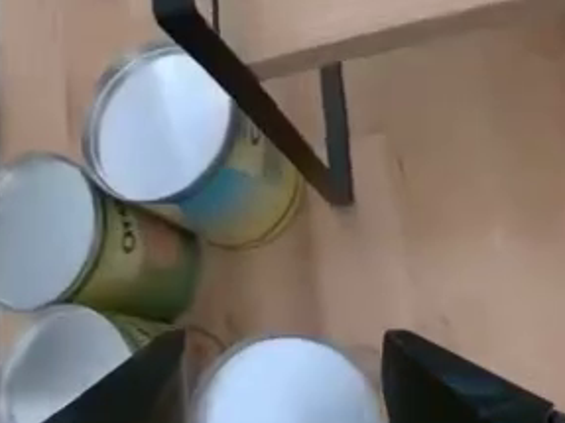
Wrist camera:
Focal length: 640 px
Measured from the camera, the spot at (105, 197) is 25.1 centimeters away.
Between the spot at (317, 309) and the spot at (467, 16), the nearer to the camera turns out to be the spot at (467, 16).
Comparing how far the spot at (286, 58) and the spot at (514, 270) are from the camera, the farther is the spot at (514, 270).
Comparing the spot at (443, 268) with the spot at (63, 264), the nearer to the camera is the spot at (63, 264).
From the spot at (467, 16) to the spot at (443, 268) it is 14.7 centimeters.
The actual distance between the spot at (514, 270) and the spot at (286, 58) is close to 16.0 centimeters.
